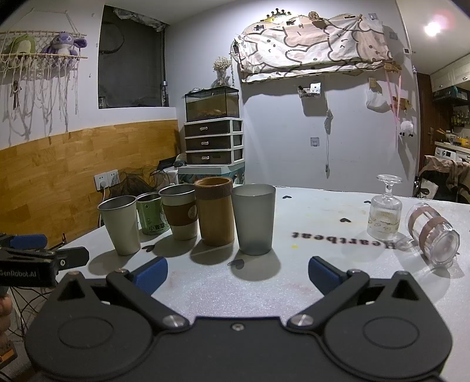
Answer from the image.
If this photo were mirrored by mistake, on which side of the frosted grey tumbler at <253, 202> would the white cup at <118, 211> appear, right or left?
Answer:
right
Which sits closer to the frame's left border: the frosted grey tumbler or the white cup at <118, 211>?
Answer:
the white cup
